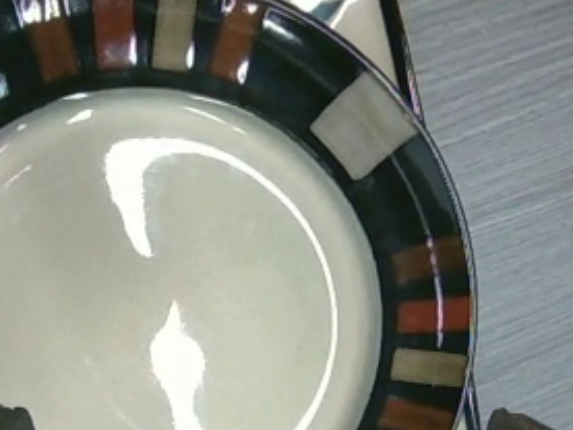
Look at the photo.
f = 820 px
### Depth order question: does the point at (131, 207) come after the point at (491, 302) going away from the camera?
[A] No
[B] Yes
A

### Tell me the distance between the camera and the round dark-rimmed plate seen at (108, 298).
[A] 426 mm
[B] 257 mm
B

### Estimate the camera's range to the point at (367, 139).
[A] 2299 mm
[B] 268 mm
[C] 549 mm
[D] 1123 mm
B

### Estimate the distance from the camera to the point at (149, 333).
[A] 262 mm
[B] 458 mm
A

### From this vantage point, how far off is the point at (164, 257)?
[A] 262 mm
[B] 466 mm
A

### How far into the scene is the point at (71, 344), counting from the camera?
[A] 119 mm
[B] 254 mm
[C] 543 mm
B

